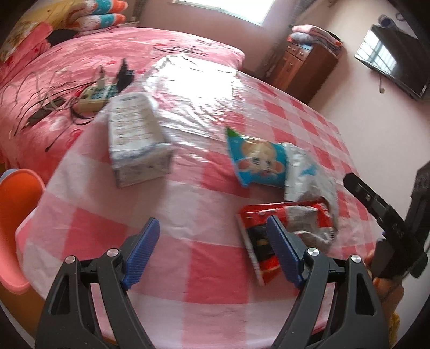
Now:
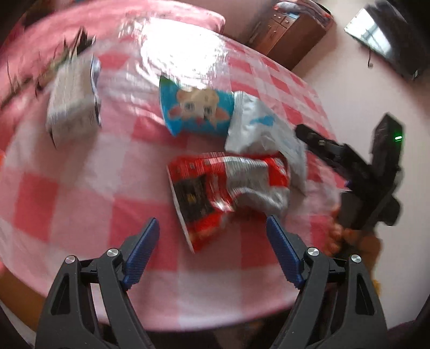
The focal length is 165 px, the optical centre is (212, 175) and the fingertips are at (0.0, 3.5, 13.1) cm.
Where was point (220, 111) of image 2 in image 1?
[278, 164]
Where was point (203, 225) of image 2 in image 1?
[270, 264]
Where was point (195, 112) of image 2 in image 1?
[260, 165]
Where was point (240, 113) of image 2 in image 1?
[292, 165]
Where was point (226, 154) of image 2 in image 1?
[287, 204]
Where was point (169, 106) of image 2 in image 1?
[238, 159]
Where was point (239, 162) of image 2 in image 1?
[297, 209]
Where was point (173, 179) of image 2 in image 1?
[246, 225]
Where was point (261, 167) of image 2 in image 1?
[312, 213]
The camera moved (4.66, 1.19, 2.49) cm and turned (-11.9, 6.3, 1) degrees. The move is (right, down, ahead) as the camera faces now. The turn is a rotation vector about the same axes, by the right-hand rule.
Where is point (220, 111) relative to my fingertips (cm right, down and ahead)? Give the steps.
Match in image 1: (278, 164)
Lens distortion: too large to triangulate
Estimated depth ~ 15.7 cm
Right of the camera ~ 0.8 cm
Down from the camera ~ -6.5 cm
From the fingertips = (right, down, depth) - fingertips = (0.8, -6.5, 15.7) - (0.0, 3.5, 13.1) = (0.8, -10.0, 2.6) cm
Between the fingers? no
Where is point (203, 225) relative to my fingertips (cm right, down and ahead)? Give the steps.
Match in image 1: (270, 264)
Lens distortion: too large to triangulate
Estimated depth ~ 11.9 cm
Right of the camera ~ -0.7 cm
Down from the camera ~ 3.8 cm
From the fingertips = (right, down, depth) - fingertips = (-0.7, 3.8, 11.9) - (0.0, 3.5, 13.1) = (-0.7, 0.3, -1.2) cm
Between the fingers? yes
